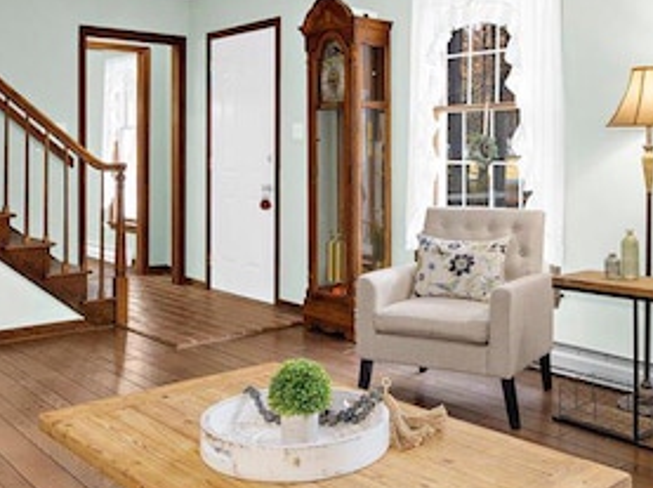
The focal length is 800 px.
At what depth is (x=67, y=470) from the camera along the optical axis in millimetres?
3195

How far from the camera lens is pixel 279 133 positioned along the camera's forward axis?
19.7ft

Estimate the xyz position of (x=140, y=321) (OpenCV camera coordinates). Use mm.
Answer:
(-1248, 504, 5755)

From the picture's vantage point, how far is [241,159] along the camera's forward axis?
6484mm

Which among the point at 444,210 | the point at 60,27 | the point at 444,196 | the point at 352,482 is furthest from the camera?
the point at 60,27

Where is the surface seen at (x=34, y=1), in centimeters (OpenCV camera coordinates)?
(-212, -180, 596)

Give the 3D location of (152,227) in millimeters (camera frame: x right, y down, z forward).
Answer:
(-1615, -188, 7810)

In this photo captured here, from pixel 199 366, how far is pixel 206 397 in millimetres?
2191

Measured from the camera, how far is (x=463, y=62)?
15.5 ft

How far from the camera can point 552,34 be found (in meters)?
4.07

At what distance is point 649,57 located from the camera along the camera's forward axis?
3694 millimetres

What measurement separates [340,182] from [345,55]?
81 cm

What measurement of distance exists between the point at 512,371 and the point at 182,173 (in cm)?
444

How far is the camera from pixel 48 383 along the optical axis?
14.3 feet

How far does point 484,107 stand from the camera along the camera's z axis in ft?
15.2

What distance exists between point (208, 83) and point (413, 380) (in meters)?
3.64

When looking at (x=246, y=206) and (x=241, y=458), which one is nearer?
(x=241, y=458)

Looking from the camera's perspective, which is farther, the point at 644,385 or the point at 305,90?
the point at 305,90

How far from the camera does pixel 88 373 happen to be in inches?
178

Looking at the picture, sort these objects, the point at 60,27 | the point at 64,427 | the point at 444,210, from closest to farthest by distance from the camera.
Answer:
the point at 64,427, the point at 444,210, the point at 60,27

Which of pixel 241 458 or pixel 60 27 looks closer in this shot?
pixel 241 458

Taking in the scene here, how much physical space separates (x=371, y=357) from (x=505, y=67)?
1.87 meters

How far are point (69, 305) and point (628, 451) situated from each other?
3.78 m
